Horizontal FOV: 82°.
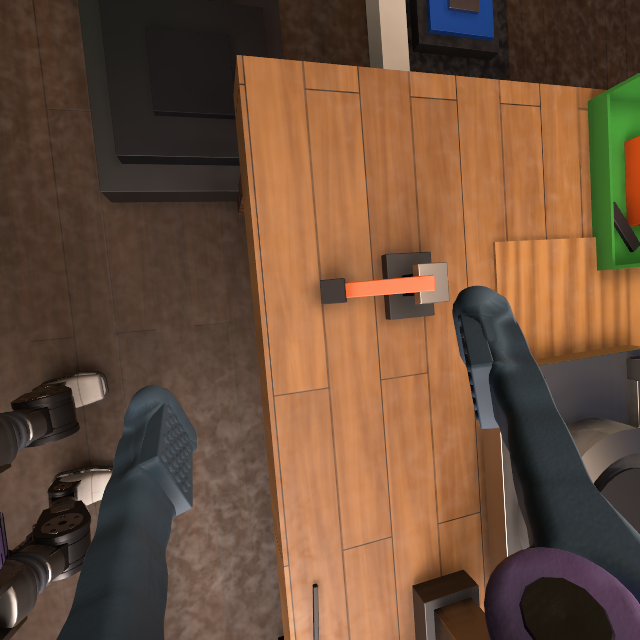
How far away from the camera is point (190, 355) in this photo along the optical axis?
4.470ft

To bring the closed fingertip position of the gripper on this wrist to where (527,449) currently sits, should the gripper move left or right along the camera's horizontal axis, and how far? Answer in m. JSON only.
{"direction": "right", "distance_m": 0.040}

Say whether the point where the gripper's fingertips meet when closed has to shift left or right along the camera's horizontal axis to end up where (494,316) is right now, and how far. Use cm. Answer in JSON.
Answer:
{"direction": "right", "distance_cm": 5.3}

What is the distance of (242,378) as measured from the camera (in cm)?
141.7

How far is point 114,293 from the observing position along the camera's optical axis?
1.287 meters

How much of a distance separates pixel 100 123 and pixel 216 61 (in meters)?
0.407

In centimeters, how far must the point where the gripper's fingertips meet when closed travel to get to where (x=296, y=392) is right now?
58.5

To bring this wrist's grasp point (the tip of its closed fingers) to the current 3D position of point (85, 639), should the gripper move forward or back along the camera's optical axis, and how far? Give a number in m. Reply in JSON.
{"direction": "back", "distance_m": 0.072}

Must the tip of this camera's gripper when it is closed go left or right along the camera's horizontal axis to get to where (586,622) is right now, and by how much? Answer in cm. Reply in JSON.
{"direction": "right", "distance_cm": 3.3}

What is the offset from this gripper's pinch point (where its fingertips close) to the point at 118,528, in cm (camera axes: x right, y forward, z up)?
(-4.4, -5.1, -2.9)

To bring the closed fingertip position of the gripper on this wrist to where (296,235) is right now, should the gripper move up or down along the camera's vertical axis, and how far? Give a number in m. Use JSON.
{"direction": "up", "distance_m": 0.177}

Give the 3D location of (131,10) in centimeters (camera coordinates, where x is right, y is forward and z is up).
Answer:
(-55.8, 109.2, 91.6)

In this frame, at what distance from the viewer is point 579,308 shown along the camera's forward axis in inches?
34.54

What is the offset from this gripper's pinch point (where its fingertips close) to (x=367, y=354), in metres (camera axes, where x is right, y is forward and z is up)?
(0.097, 0.608, -0.051)

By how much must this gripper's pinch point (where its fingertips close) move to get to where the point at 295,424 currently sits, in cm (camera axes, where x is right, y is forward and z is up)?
(-4.5, 57.2, -18.2)

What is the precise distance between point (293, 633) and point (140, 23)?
1.618m

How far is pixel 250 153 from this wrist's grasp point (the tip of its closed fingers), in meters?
0.632

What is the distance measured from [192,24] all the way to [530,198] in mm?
1120

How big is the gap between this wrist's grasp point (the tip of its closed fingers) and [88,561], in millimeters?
81

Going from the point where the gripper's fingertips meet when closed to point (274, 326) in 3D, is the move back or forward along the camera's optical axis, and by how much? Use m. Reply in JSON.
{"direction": "forward", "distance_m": 0.555}
